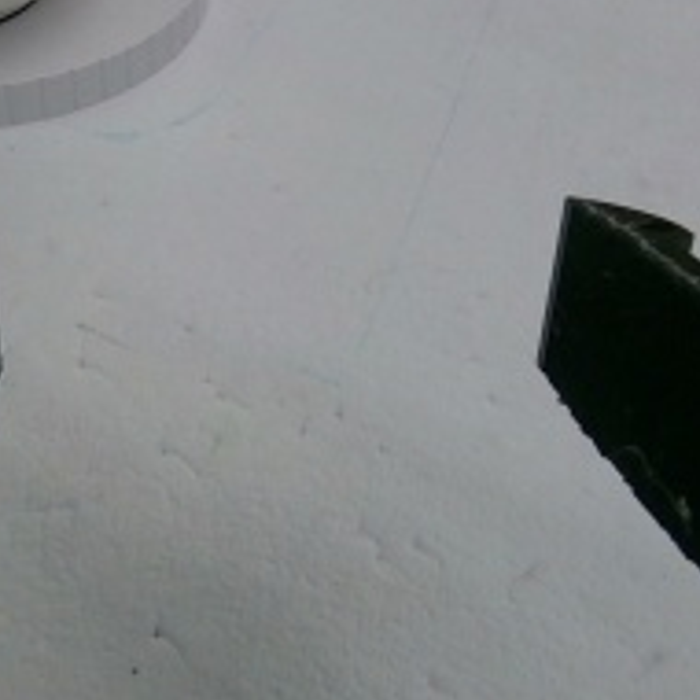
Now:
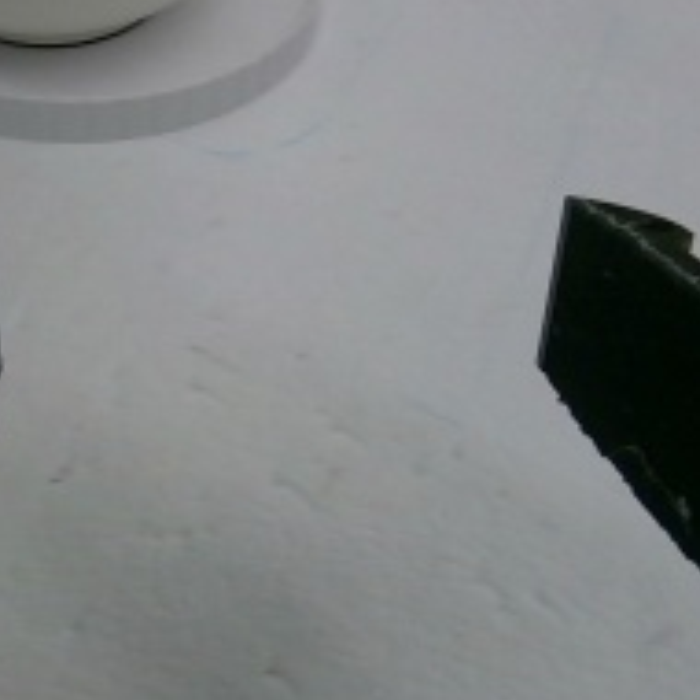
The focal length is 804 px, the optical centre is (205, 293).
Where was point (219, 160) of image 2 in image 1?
[108, 142]
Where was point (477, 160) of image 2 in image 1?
[362, 132]
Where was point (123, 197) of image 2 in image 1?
[11, 182]
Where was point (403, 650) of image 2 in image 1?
[286, 604]
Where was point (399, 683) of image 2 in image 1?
[282, 636]
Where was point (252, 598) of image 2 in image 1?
[138, 565]
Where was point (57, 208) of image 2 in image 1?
out of view
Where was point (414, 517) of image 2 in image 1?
[298, 477]
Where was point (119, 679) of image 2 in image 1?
[6, 653]
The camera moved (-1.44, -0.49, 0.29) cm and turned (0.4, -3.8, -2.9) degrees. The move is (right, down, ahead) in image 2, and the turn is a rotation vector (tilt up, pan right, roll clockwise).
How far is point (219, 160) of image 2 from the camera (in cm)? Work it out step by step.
In image 1: (108, 142)
Lens distortion: small
With the camera's turn undone = (108, 142) rotated by (-0.4, 3.8, 2.9) degrees = (169, 145)
Shift in x = 169 - 219 = -50 px
Pixels from centre = 169 - 205 = -36 px
Depth = (focal length * move right - pixels from centre * move ahead) / shift = (804 * (-1.44) - (-36) * 0.29) / (-50) = (-1157.76 - (-10.44)) / (-50) = -1147.32 / (-50) = 22.9 cm
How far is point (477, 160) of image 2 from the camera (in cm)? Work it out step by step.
In image 1: (362, 132)
Lens distortion: small
With the camera's turn undone = (362, 132) rotated by (-0.4, 3.8, 2.9) degrees = (426, 145)
Shift in x = 426 - 477 = -51 px
Pixels from centre = 426 - 205 = 221 px
Depth = (focal length * move right - pixels from centre * move ahead) / shift = (804 * (-1.44) - 221 * 0.29) / (-51) = (-1157.76 - 64.09) / (-51) = -1221.85 / (-51) = 24.0 cm
